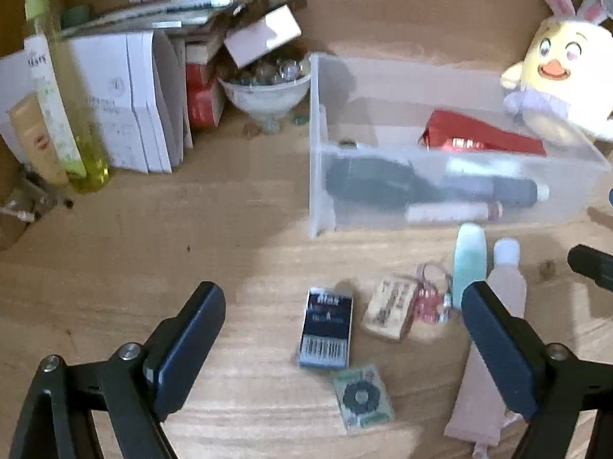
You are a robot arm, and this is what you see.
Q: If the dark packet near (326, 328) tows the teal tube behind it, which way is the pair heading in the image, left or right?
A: Left
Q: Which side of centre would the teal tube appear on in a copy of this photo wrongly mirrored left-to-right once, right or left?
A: Left
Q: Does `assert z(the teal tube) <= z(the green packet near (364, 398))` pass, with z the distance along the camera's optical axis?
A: No
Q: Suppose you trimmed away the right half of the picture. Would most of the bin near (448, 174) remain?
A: No
